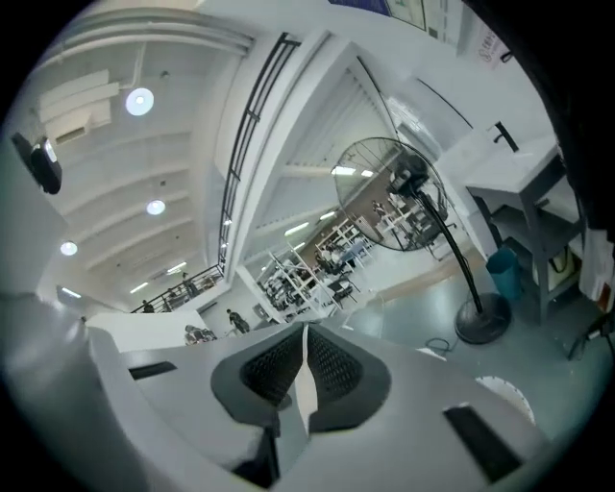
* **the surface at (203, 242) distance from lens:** 648.5 cm
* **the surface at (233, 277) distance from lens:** 544.8 cm
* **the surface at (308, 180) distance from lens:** 342.2 cm
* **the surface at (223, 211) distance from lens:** 381.6 cm
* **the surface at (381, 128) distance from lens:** 294.7 cm
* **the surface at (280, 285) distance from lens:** 335.7 cm
